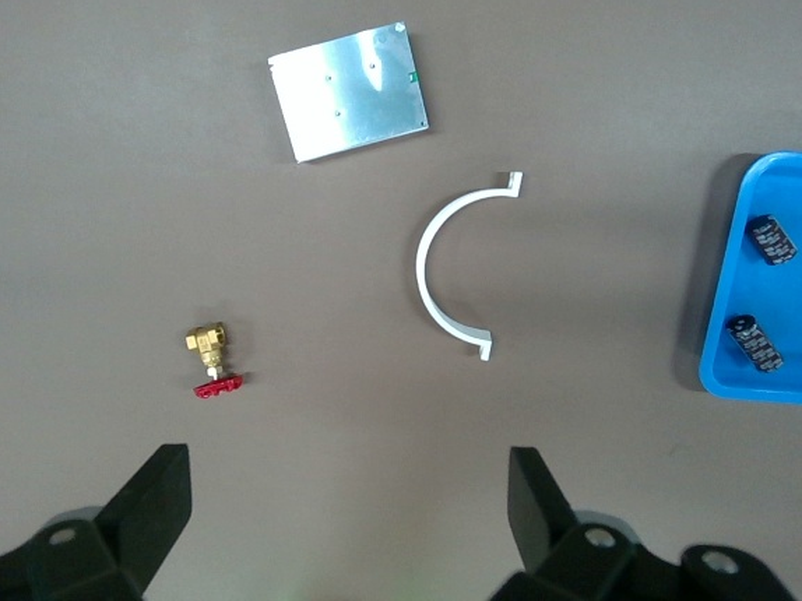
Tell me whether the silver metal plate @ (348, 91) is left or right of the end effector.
left

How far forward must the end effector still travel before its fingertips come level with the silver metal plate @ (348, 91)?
I'd say 36.0 centimetres.

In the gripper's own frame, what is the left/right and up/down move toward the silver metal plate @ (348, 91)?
You'd move 2.3 centimetres left and 20.0 centimetres up.

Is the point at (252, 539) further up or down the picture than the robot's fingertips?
In the picture, the point at (252, 539) appears further down.

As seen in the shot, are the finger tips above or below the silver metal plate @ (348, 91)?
In the shot, the finger tips are below the silver metal plate @ (348, 91).

